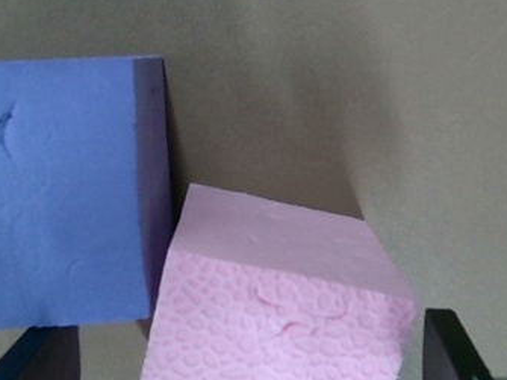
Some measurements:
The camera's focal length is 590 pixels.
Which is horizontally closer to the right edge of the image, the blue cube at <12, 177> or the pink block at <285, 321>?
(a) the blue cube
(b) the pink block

b

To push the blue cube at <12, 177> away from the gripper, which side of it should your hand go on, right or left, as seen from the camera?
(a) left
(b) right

b

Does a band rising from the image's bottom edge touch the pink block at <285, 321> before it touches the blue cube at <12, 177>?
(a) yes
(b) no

a

